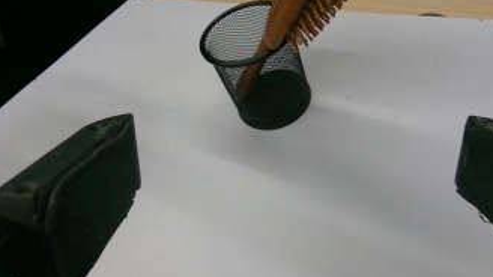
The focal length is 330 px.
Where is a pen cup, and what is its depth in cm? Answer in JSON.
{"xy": [272, 103], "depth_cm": 30.9}
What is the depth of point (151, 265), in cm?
27.7
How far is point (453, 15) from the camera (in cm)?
39.8
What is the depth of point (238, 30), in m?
0.330
